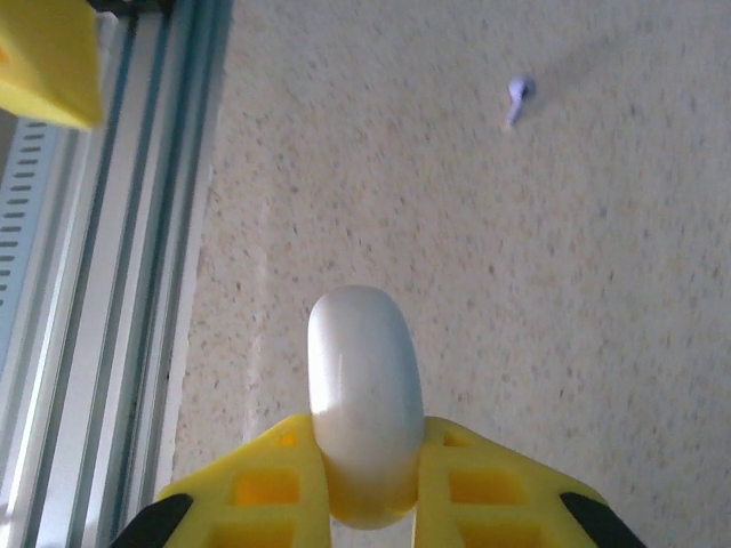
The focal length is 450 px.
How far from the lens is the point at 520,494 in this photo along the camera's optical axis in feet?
0.21

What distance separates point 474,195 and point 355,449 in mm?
230

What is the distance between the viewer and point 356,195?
11.46 inches

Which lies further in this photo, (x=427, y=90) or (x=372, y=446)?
(x=427, y=90)

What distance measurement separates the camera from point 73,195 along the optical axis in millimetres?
326

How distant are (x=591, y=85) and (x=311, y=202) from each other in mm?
197

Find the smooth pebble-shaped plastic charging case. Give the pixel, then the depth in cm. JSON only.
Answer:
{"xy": [363, 377], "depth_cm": 7.9}

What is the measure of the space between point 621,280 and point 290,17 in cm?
29.8

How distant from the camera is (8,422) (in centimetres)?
28.6

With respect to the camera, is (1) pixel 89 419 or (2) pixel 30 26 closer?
(2) pixel 30 26

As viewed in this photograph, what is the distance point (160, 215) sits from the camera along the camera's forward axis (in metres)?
0.31

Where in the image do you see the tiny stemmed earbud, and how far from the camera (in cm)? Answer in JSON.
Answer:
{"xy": [517, 97], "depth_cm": 27.9}

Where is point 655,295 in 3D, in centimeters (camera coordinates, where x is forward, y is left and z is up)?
(24.8, -16.1, -0.9)

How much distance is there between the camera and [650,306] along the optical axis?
246 mm

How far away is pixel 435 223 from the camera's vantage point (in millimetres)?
278

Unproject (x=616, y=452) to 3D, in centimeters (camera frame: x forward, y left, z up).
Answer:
(23.1, -13.0, -9.1)

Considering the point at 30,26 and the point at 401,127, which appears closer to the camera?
the point at 30,26

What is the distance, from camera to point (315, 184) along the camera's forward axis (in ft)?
0.98

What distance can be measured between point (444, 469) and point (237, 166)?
0.28 meters
